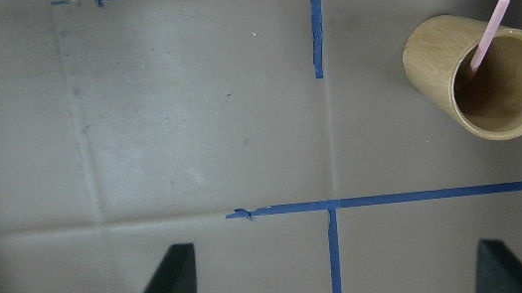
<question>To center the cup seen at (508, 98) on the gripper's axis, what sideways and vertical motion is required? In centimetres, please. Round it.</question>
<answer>16 centimetres right and 3 centimetres up</answer>
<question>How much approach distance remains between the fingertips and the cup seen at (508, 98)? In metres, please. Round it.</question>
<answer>0.23 metres</answer>
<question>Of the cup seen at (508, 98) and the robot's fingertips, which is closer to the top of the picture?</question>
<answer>the cup seen at (508, 98)</answer>
